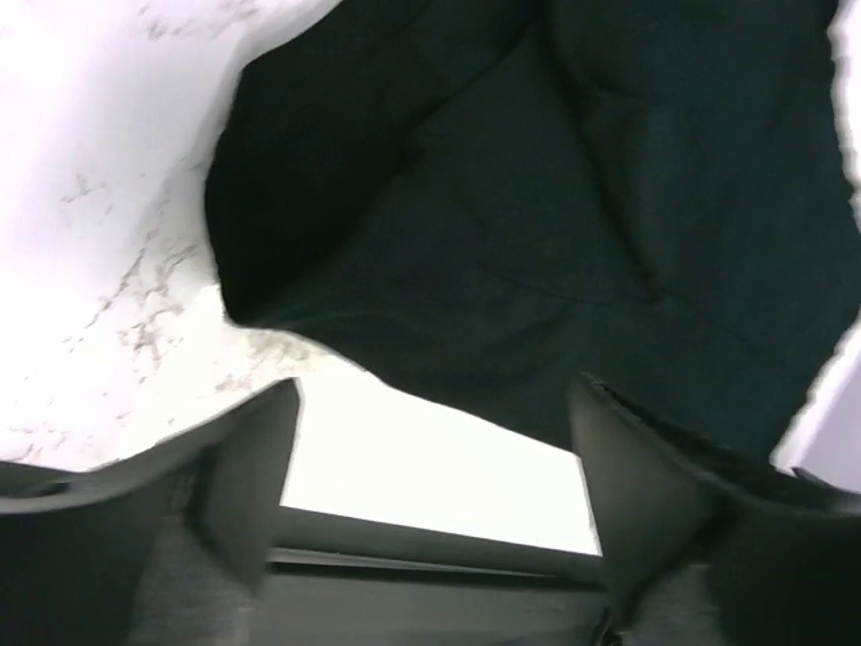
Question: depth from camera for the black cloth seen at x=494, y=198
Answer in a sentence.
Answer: The distance between the lens and the black cloth is 10.0 inches.

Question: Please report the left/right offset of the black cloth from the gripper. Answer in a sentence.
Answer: Lining my fingers up with the black cloth takes a sideways move of 1.1 inches to the right.

